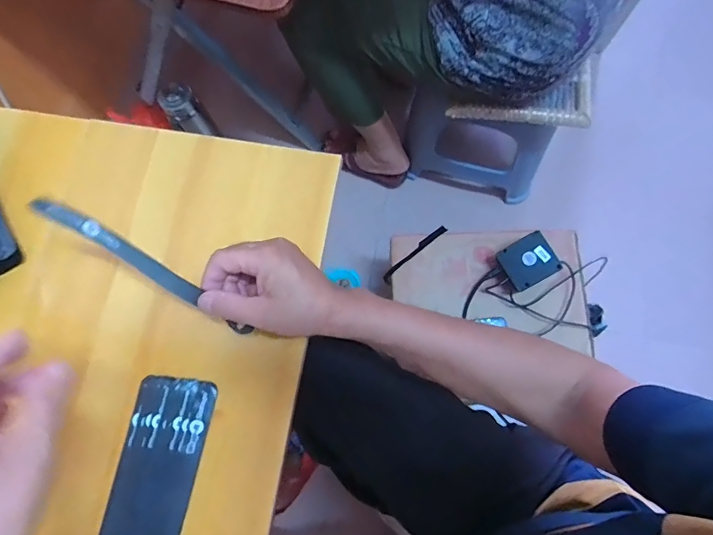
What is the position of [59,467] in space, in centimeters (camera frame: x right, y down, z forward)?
(-28.0, 18.9, 43.6)

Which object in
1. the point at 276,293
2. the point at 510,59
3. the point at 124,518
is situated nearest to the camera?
the point at 276,293

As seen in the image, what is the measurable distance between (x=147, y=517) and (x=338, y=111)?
714 mm

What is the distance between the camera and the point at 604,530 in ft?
0.982

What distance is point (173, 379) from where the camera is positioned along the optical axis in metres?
0.458

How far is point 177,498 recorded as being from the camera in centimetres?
43.1

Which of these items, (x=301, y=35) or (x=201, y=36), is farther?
(x=201, y=36)

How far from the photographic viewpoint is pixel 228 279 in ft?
1.374

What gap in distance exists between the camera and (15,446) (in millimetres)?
274

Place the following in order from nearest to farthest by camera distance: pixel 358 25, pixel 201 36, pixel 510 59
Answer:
pixel 510 59, pixel 358 25, pixel 201 36

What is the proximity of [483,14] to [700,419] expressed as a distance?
0.505m

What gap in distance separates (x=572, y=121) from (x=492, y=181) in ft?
0.847

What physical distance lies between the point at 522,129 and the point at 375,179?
1.155ft

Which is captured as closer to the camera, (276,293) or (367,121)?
(276,293)

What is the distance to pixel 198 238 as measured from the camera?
497 mm

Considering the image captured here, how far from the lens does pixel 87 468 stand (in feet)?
1.449

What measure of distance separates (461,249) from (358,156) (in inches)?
14.40

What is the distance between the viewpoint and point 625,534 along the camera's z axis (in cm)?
28.0

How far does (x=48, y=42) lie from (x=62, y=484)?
0.898 metres

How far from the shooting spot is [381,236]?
1.016 metres

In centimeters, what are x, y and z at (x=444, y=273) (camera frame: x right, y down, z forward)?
(14.8, 1.0, 74.8)

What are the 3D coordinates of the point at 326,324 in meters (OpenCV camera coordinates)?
(-0.026, 0.051, 0.398)

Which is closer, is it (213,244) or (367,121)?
(213,244)
